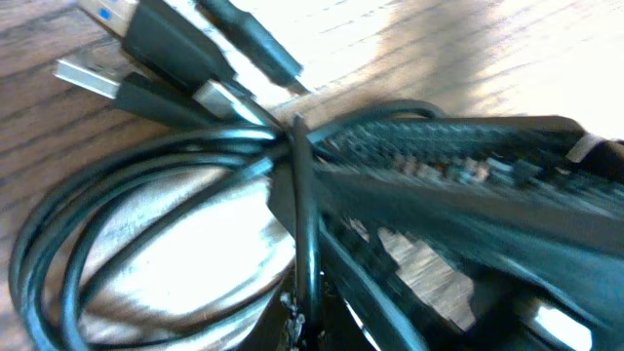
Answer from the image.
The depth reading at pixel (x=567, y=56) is 0.172 m.
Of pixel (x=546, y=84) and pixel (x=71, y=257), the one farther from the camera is pixel (x=546, y=84).
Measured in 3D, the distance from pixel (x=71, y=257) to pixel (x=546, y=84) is 0.229 m.
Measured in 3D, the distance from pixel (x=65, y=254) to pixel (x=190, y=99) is 0.063 m.
